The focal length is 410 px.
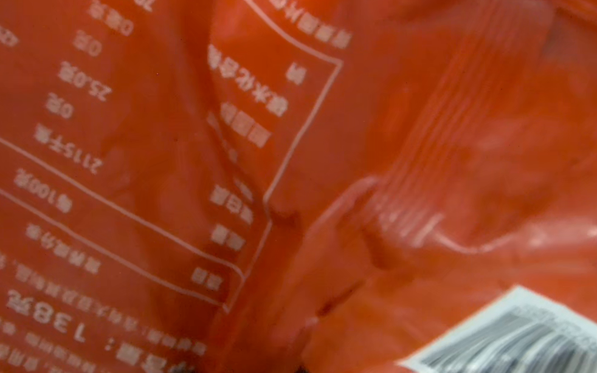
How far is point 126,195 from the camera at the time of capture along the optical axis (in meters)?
0.09

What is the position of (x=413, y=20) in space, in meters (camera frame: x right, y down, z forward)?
(0.024, -0.033, 0.089)

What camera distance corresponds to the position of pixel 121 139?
8.6cm

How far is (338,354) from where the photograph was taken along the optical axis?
10.1 centimetres

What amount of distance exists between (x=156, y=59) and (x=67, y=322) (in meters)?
0.06

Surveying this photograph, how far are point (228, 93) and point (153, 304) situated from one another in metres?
0.05

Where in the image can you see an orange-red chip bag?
(357,96)

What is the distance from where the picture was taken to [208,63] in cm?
8.5

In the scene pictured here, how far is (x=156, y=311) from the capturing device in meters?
0.09

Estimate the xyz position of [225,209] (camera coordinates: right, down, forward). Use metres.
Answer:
(-0.018, 0.005, 0.094)

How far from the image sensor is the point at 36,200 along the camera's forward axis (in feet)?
0.28

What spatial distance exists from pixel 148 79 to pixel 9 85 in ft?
0.10

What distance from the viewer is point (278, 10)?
0.08 m

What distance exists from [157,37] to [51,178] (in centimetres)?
3.8

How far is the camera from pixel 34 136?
8.2 centimetres
